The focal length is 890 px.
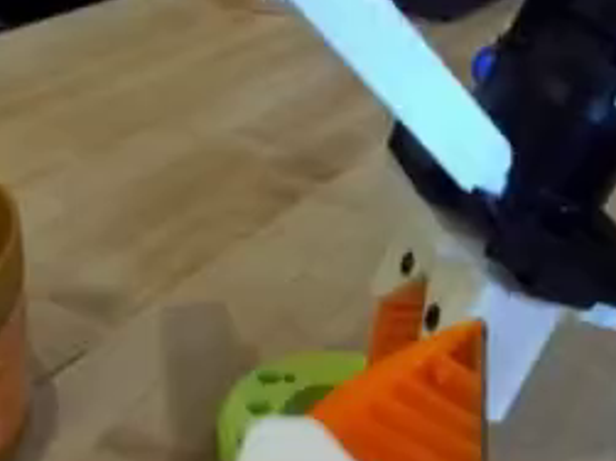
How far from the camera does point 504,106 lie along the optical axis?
0.956 ft

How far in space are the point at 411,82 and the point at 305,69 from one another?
48.6 cm

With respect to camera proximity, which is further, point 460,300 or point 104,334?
point 104,334

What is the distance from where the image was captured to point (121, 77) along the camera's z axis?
700 millimetres

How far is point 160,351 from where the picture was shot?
434 millimetres

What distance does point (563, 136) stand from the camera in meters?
0.279

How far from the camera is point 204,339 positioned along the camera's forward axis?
44.3cm

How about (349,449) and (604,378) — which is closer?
(349,449)

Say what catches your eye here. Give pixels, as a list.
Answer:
- disc (281, 400)

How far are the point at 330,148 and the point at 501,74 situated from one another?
0.328 m

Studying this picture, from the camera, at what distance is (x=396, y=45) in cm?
25.2

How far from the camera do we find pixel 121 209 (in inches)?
21.42

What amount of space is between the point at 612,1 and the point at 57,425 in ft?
0.908

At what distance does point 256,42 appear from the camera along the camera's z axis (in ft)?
2.558

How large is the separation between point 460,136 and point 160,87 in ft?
1.491

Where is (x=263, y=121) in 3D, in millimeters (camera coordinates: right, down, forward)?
(-28, -75, 652)

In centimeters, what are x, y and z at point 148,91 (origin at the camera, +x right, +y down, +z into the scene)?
(-10.9, -9.7, 68.2)

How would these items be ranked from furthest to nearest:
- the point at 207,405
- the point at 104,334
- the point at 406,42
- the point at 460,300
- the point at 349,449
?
1. the point at 104,334
2. the point at 207,405
3. the point at 460,300
4. the point at 406,42
5. the point at 349,449
